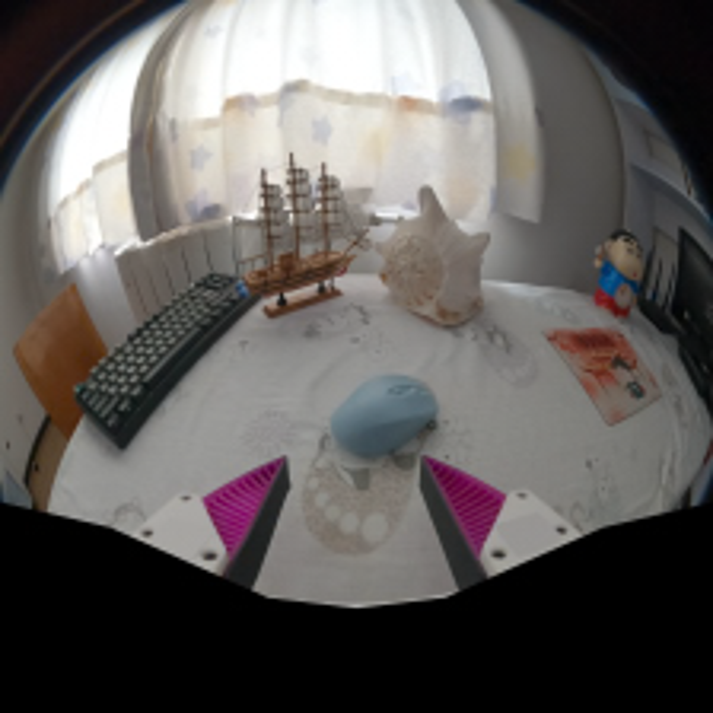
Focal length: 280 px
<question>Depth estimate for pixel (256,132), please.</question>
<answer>46.8 centimeters</answer>
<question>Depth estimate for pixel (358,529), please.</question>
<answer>17.5 centimeters</answer>
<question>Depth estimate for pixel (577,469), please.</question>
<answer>19.1 centimeters</answer>
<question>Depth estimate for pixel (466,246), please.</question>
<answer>34.2 centimeters</answer>
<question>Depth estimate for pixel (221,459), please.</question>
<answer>21.6 centimeters</answer>
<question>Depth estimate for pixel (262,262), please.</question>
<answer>36.8 centimeters</answer>
